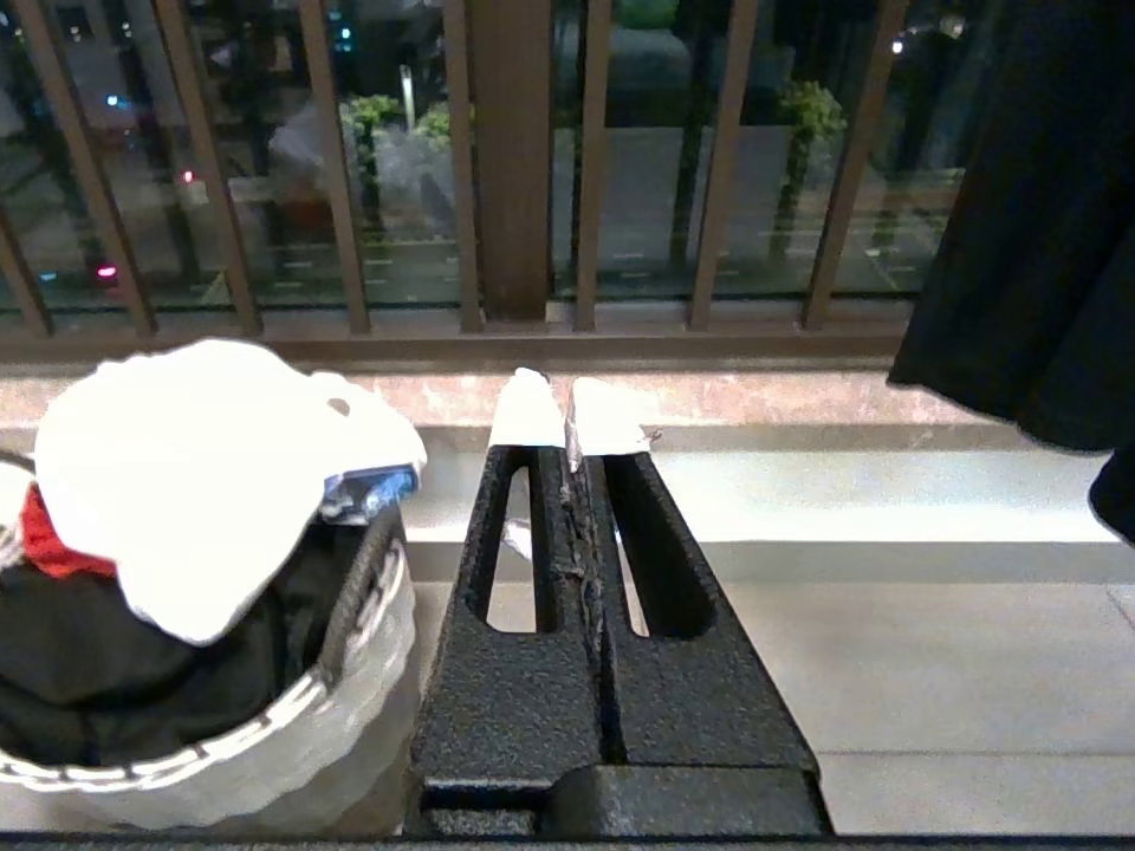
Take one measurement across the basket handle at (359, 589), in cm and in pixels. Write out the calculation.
Real size: about 13.0 cm
Endpoints: (321, 676), (397, 505)
Apparent size = sqrt((397 - 321)^2 + (676 - 505)^2) = 187 px
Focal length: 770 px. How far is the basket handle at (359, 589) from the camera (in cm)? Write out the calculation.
Distance = focal length * real size / apparent size = 770 * 13.0 / 187 = 53.5 cm
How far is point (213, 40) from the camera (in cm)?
71.4
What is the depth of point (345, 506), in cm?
60.6
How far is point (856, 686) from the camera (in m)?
0.886
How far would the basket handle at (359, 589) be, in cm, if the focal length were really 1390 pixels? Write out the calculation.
Distance = focal length * real size / apparent size = 1390 * 13.0 / 187 = 96.6 cm
